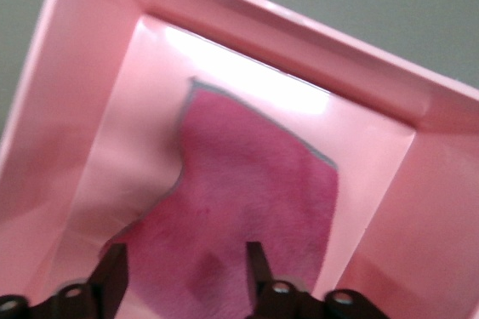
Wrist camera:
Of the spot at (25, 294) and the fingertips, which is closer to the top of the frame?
The fingertips
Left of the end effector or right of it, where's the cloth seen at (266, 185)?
Right
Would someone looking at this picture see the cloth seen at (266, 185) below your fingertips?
No
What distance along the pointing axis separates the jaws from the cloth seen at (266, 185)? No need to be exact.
0.08 meters
